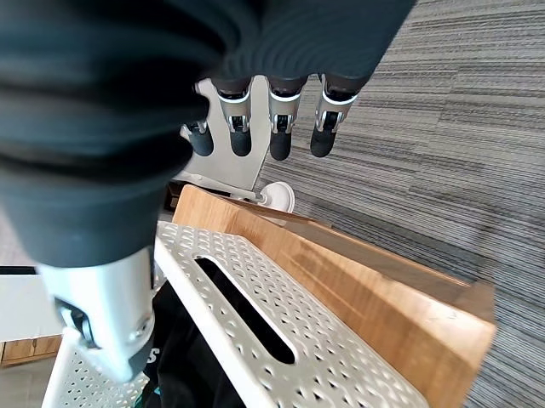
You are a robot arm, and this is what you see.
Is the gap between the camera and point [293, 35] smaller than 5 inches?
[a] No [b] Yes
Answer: [b] Yes
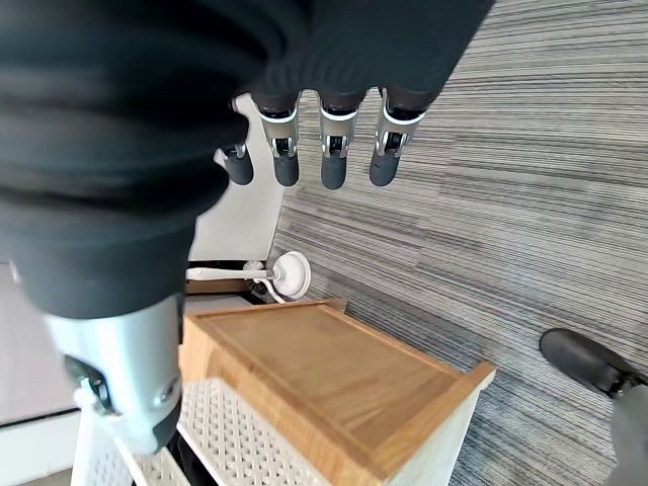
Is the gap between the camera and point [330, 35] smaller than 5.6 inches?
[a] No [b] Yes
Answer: [b] Yes
